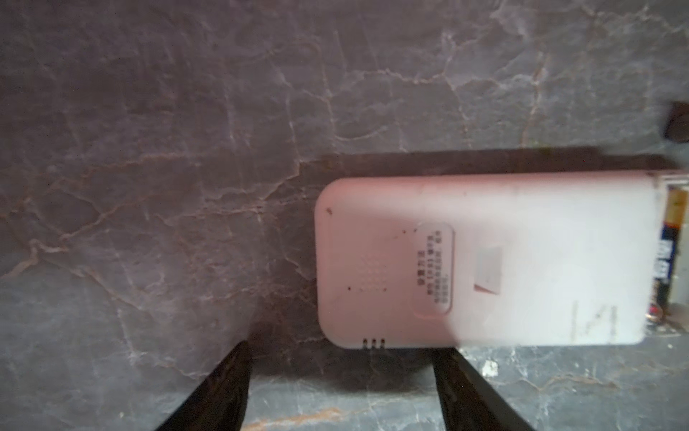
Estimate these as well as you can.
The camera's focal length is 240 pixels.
Query: How far apart, point to point, are point <189, 89> and point <320, 82>? Report lengths in cm. Format: JSON
Result: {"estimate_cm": 4.6}
Query: For this image, is the camera closer to point <573, 281> or not, when compared with point <552, 372>? Format: JSON
Result: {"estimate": true}
Query: So is point <293, 252> further from the camera than 7 centimetres, would you say? Format: JSON
Result: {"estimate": true}
Query: What distance is there between point <271, 27> and point <338, 200>? Report lengths in cm. Format: JSON
Result: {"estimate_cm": 6.0}
Query: Has point <338, 200> got more than 9.2 centimetres of space between it and the camera? Format: JSON
Result: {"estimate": false}
Query: 4 centimetres — is point <320, 82> closer than that to the camera? Format: JSON
Result: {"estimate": false}
Query: does the camera sit more than 20 centimetres from point <189, 89>
Format: JSON
Result: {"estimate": false}
Query: Is point <271, 27> at less than 20 centimetres from the camera? Format: JSON
Result: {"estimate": true}
